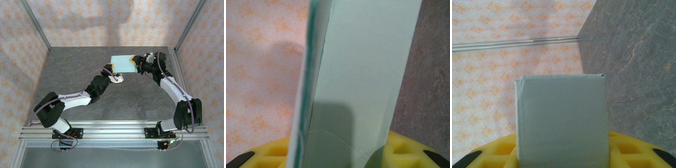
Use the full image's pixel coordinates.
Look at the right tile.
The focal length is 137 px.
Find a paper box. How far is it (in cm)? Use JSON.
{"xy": [561, 122], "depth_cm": 6.1}
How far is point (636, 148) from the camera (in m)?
0.064
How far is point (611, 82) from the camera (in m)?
0.530
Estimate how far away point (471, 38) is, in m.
0.710
